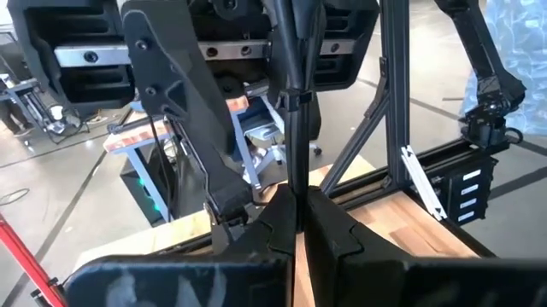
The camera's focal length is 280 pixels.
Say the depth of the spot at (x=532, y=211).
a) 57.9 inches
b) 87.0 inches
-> a) 57.9 inches
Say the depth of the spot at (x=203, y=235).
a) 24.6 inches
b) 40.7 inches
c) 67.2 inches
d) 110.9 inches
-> a) 24.6 inches
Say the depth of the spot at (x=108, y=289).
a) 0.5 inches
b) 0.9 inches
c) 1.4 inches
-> c) 1.4 inches
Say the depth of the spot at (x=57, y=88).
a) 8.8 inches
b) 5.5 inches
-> b) 5.5 inches
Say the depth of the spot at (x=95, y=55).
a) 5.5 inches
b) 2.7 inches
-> a) 5.5 inches
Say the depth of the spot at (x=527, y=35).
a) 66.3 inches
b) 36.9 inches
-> a) 66.3 inches
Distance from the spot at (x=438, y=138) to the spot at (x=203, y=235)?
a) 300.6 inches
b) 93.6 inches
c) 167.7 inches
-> b) 93.6 inches
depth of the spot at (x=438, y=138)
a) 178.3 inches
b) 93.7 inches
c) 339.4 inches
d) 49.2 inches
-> b) 93.7 inches
